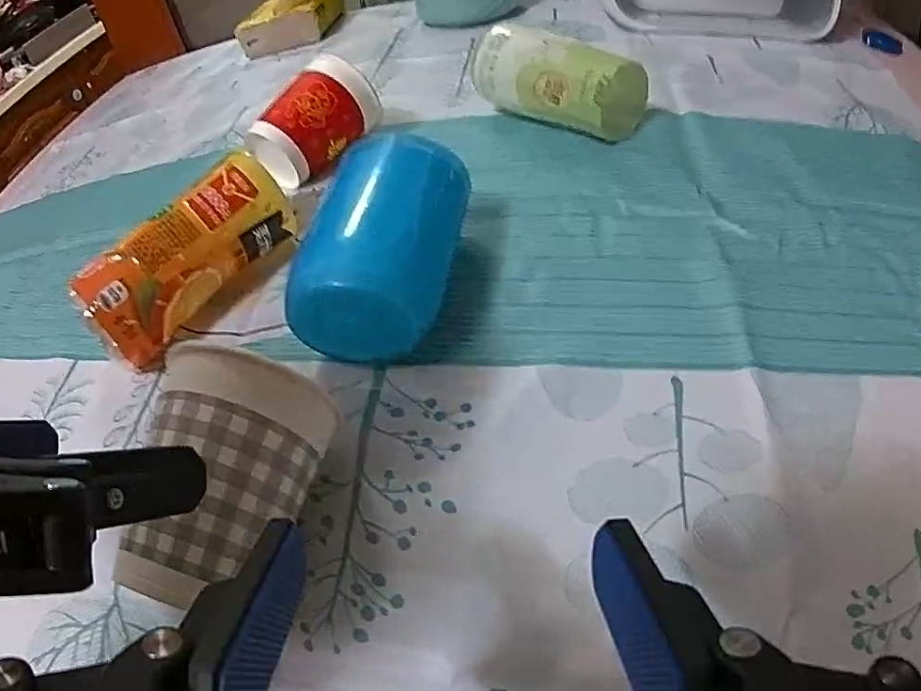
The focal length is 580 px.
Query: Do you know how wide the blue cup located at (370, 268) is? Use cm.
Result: 6.4
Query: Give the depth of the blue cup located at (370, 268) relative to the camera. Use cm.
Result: 21.9
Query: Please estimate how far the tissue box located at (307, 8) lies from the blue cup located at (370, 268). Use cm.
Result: 51.5
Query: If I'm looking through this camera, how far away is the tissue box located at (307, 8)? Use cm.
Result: 54.3
